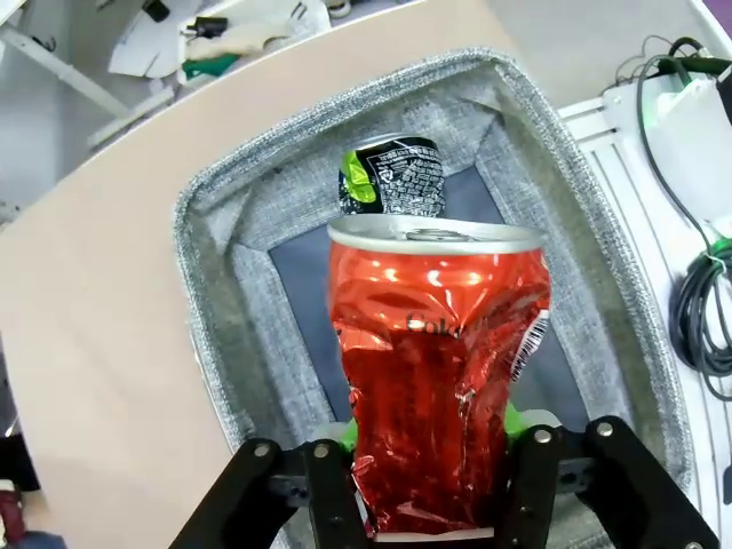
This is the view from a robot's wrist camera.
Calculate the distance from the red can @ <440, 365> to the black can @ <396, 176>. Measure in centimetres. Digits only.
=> 17.1
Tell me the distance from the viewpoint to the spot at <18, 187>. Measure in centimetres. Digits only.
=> 99.9
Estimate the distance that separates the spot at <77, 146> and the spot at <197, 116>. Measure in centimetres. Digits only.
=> 131.4
